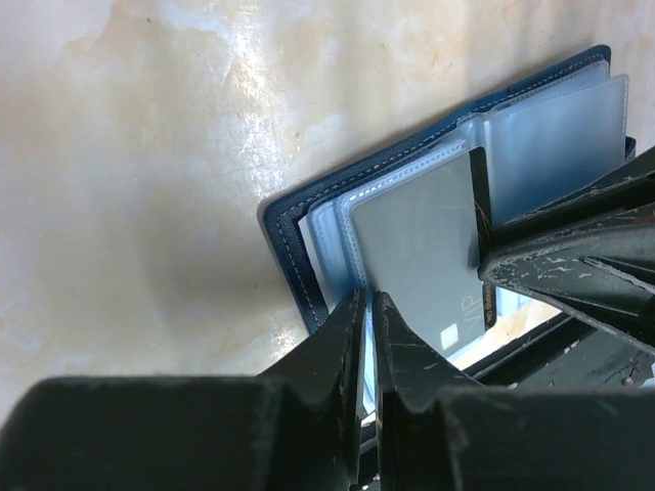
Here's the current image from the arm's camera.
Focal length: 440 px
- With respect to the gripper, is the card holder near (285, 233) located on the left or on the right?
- Left.
